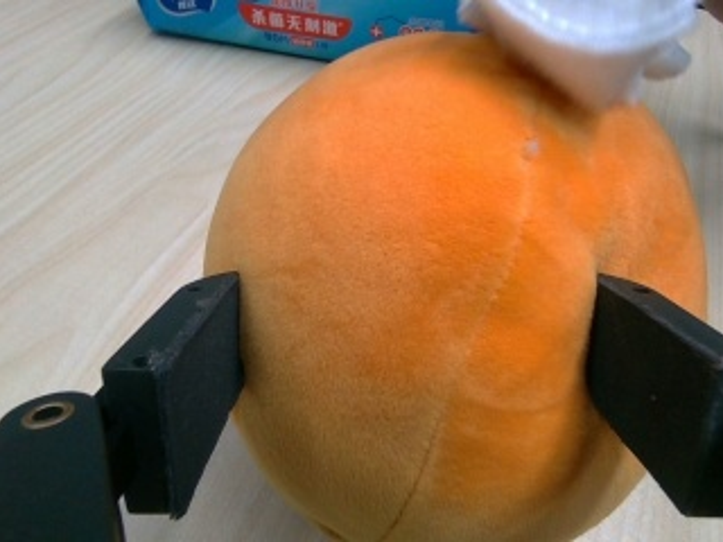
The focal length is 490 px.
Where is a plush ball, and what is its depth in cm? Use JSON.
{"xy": [437, 197], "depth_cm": 7.6}
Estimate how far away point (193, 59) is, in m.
0.272
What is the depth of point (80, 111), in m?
0.238
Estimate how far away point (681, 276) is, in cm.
9.2
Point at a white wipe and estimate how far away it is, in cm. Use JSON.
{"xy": [597, 44], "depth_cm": 7.7}
